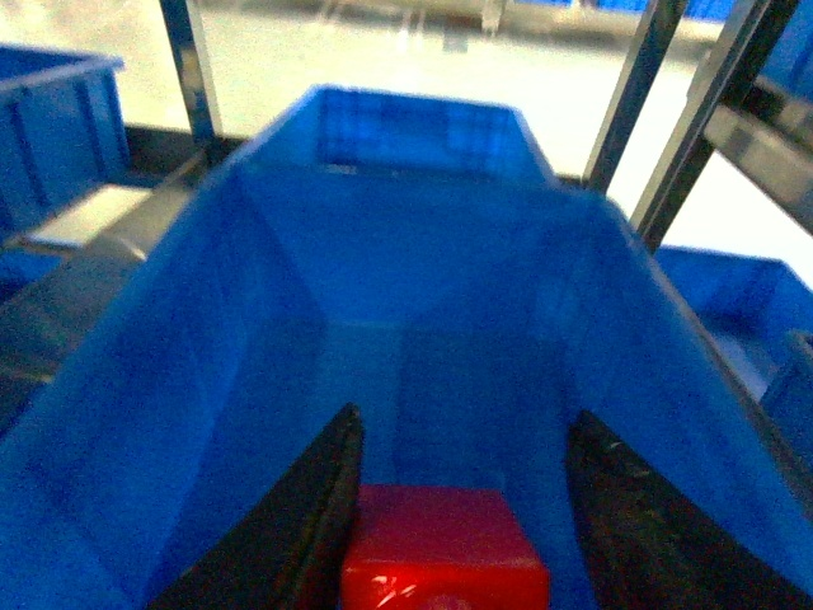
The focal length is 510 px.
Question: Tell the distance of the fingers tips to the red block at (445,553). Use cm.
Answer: Straight-line range from the fingertips to the red block at (445,553): 2.8 cm.

